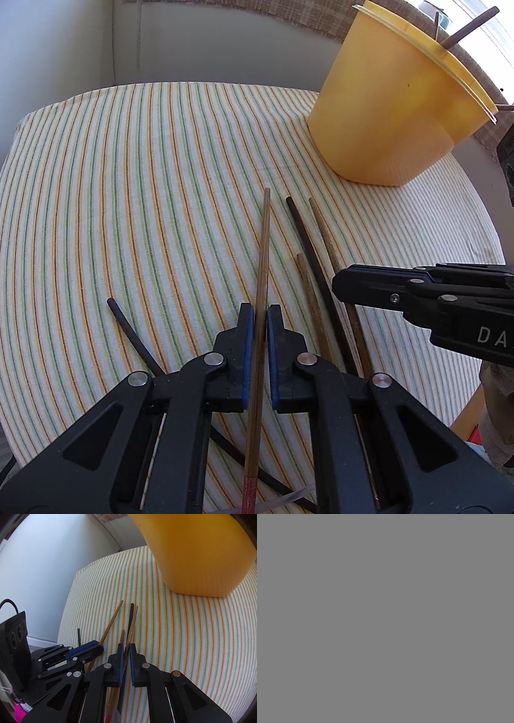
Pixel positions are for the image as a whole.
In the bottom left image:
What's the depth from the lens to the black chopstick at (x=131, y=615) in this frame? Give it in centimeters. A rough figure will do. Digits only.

13

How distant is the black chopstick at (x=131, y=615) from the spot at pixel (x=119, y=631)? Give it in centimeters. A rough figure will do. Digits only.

3

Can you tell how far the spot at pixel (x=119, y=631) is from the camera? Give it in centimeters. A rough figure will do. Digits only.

13

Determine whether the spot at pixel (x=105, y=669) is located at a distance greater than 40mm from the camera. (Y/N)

Y

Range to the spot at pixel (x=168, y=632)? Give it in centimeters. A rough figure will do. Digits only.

11

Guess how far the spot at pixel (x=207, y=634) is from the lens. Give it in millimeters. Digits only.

82

